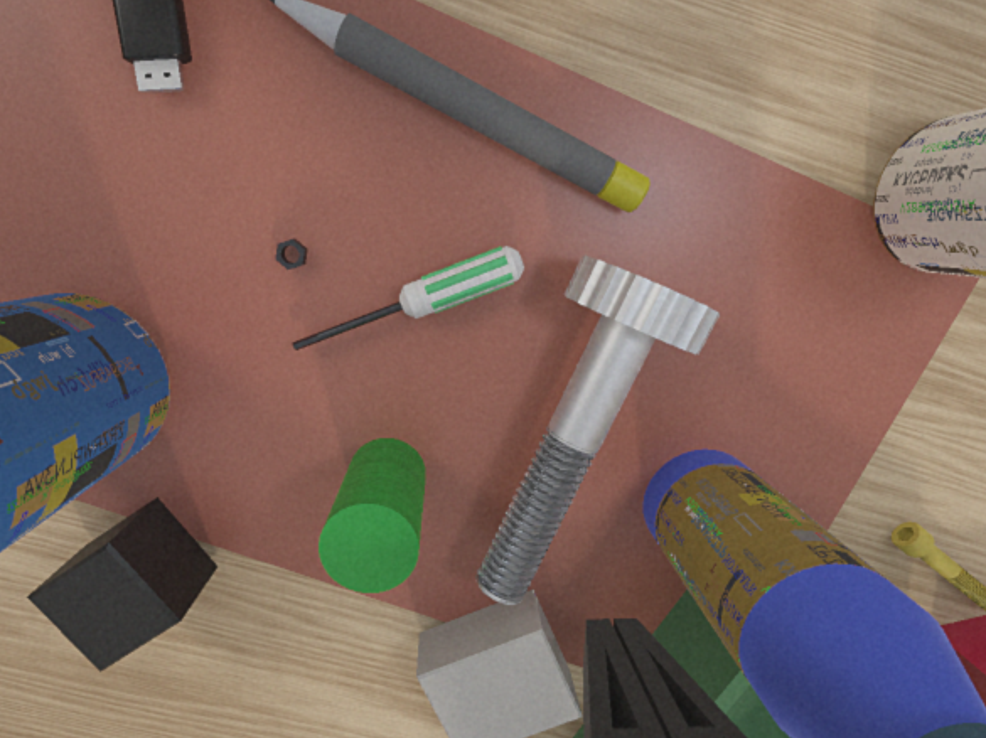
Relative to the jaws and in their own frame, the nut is 9 centimeters to the left, 7 centimeters up and 12 centimeters forward.
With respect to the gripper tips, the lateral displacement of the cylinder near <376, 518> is 5 centimeters to the left.
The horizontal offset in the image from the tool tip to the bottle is 6 centimeters to the right.
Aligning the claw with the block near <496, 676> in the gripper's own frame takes 1 centimeter to the left and 9 centimeters down.
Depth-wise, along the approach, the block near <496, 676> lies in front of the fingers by 10 centimeters.
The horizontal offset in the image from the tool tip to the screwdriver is 3 centimeters to the left.
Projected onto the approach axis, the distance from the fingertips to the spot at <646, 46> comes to 12 centimeters.
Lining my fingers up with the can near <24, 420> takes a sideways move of 14 centimeters to the left.
